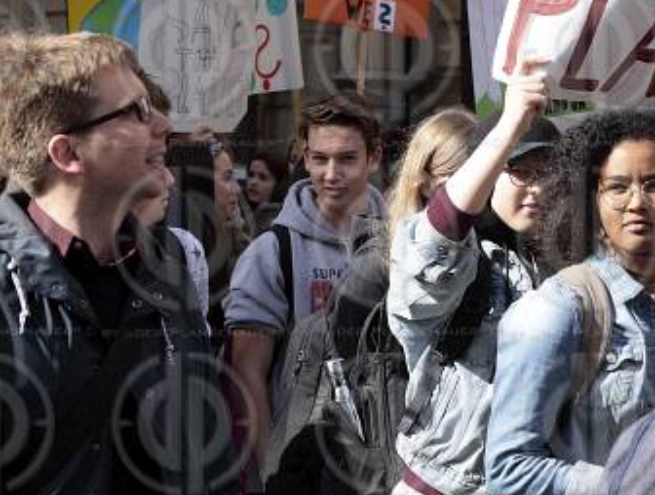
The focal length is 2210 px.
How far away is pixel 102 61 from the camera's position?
3859mm

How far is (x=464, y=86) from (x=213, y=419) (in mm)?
10882

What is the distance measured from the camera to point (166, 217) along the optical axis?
6794 millimetres

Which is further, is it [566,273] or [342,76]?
[342,76]

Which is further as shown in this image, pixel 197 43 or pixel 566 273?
pixel 197 43

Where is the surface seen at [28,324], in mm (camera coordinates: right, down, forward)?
(-499, 128, 3682)

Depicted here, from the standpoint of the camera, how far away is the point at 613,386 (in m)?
4.20

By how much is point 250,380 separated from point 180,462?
111 inches

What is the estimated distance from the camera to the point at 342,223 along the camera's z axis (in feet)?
21.8

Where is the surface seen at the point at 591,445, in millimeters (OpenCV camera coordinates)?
(499, 374, 4206)

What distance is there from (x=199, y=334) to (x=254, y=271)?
8.97ft

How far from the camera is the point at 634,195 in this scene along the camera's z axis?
172 inches

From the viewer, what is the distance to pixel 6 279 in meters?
3.71

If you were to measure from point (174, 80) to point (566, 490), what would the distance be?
5935 mm

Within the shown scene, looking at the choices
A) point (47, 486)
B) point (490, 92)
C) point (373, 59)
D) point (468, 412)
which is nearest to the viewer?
point (47, 486)

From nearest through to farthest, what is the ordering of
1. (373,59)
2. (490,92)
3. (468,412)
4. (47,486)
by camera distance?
(47,486), (468,412), (490,92), (373,59)

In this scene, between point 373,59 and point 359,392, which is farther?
point 373,59

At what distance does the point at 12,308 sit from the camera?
369cm

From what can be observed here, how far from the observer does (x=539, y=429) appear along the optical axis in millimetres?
4156

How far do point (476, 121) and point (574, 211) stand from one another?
0.95 meters

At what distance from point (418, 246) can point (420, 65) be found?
15804mm

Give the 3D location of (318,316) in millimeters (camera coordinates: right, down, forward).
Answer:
(-23, 178, 5718)

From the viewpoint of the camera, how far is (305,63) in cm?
2184
